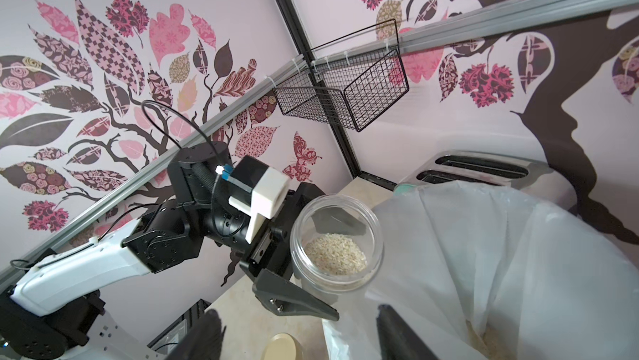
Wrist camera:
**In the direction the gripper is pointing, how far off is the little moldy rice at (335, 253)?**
The little moldy rice at (335, 253): 125mm.

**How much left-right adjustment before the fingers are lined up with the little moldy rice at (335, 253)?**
35mm right.

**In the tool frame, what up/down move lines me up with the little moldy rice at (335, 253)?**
Shift 77mm down.

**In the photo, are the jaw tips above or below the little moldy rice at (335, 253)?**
In the photo, the jaw tips are below the little moldy rice at (335, 253).

